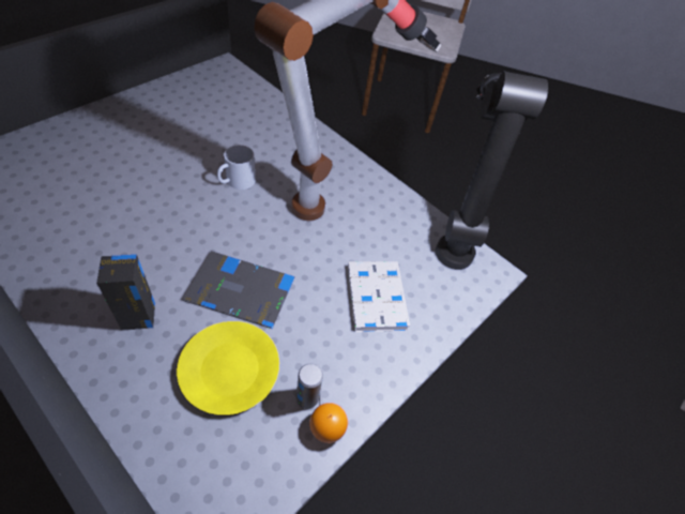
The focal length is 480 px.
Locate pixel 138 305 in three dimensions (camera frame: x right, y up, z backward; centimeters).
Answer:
(-45.7, -10.9, -106.9)

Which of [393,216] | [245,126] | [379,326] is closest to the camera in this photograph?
[379,326]

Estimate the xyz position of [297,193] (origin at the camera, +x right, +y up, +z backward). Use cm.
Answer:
(-13.7, 19.1, -143.4)

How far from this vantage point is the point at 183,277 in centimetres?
125.0

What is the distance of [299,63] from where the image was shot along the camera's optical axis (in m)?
0.97

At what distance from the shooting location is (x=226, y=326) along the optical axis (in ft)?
3.80

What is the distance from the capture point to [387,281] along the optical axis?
1285mm

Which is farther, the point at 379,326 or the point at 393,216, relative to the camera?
the point at 393,216

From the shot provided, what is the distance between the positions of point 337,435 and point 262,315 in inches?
14.10

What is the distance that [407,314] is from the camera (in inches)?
48.35

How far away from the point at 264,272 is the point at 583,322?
148.6 centimetres

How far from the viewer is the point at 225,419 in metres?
1.04

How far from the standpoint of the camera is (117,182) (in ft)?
4.68

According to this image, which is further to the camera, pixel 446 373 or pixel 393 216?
pixel 446 373

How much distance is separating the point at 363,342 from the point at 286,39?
70.9 centimetres

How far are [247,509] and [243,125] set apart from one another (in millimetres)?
1194

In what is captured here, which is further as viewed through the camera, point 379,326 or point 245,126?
point 245,126

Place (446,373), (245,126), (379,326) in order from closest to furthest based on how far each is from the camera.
(379,326) → (245,126) → (446,373)

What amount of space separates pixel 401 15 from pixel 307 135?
42.7 centimetres

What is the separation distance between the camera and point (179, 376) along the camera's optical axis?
1066 mm

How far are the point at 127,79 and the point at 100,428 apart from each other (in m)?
1.22

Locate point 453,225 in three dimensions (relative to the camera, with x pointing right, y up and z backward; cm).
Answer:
(29.4, 8.4, -126.4)

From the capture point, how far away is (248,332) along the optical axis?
1158 millimetres
